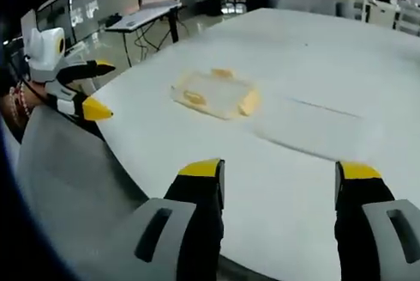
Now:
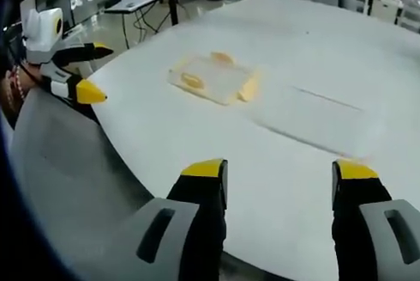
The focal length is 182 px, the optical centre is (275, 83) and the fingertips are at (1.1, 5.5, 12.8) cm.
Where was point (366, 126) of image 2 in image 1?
[365, 132]
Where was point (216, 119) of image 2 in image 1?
[218, 134]
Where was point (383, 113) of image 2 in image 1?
[382, 119]
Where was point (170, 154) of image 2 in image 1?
[174, 166]
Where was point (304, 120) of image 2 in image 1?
[304, 131]
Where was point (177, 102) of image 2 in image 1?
[180, 118]
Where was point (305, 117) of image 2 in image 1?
[305, 127]
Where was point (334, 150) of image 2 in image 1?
[334, 158]
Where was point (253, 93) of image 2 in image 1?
[254, 106]
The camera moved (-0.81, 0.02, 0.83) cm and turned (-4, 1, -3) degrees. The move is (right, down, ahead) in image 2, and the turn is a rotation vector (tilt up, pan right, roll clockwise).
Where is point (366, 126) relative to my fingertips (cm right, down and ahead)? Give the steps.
In image 1: (365, 132)
Lens distortion: too large to triangulate
Estimated depth ≈ 27.6 cm
Right of the camera ≈ 15.4 cm
Down from the camera ≈ 7.4 cm
From the fingertips = (right, down, depth) − fingertips = (15.4, 7.4, 27.6) − (1.1, 5.5, 12.8) = (14.3, 1.9, 14.8) cm
If I closed now, would that point be between the fingertips? no
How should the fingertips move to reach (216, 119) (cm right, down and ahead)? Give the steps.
In image 1: (218, 134)
Lens distortion: small
With the camera's turn undone = (218, 134) rotated by (4, -1, 3) degrees = (213, 118)
Parallax in x = 213 − 216 = -3 px, too small to triangulate
Estimated depth ≈ 27.3 cm
Right of the camera ≈ -9.4 cm
Down from the camera ≈ 5.8 cm
From the fingertips = (right, down, depth) − fingertips = (-9.4, 5.8, 27.3) − (1.1, 5.5, 12.8) = (-10.5, 0.3, 14.5) cm
If I closed now, would that point be between the fingertips? no
